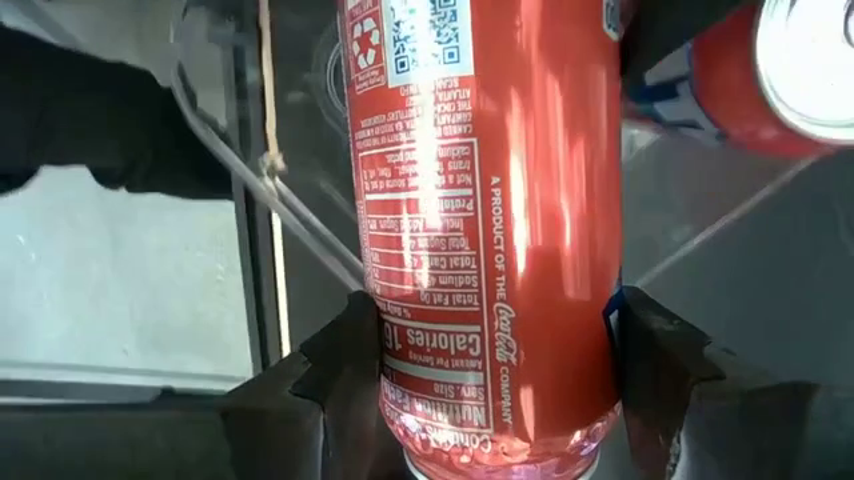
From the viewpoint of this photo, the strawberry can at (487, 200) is 3 inches away.
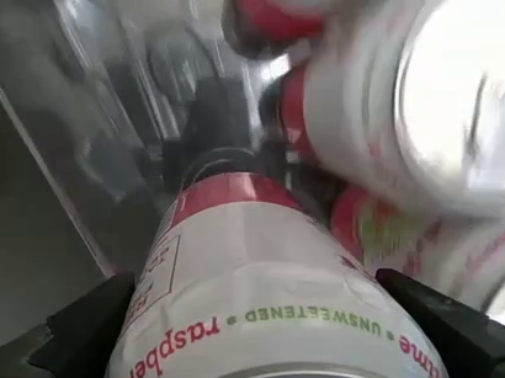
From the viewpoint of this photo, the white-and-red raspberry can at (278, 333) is 2 inches away.
